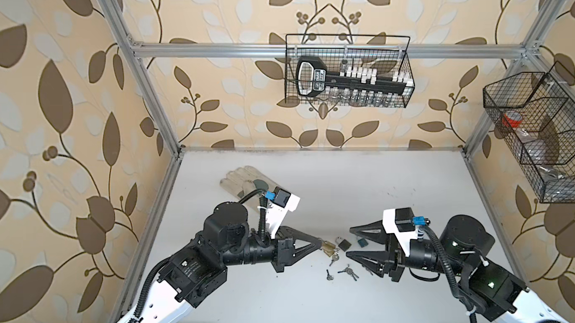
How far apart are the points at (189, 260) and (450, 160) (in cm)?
105.7
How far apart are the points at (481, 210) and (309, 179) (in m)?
0.60
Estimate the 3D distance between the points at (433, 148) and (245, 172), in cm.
76.0
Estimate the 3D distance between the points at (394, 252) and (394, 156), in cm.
75.1
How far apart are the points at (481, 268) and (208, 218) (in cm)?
46.8
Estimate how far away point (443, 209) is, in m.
1.05
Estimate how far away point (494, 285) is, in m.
0.50
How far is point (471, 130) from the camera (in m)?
1.20
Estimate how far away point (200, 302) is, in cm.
50.0
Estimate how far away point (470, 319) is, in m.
0.49
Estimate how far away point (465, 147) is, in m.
1.25
